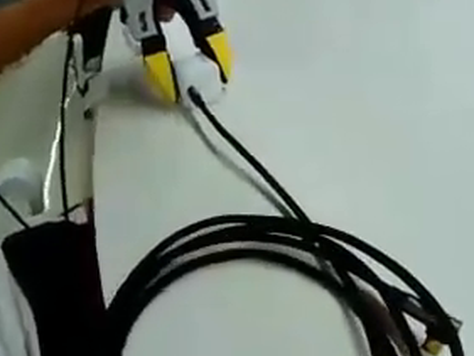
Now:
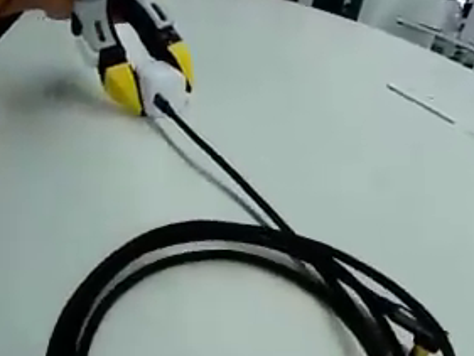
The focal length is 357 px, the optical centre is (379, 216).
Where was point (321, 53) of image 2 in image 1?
[435, 11]
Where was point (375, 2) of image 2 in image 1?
out of view
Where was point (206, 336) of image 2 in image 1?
[441, 195]
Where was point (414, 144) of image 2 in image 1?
out of view
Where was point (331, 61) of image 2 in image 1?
[447, 19]
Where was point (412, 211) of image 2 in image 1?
out of view
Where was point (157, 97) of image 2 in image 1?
moved
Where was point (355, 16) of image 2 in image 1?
out of view
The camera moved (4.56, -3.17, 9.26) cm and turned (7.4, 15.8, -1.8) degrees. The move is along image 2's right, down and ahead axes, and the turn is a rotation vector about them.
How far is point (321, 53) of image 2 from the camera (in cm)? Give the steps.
In image 1: (435, 11)
Lens distortion: too large to triangulate
Estimated depth ≈ 57.5 cm
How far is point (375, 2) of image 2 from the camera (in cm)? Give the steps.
In image 1: out of view, so can't triangulate
Estimated depth ≈ 264.5 cm
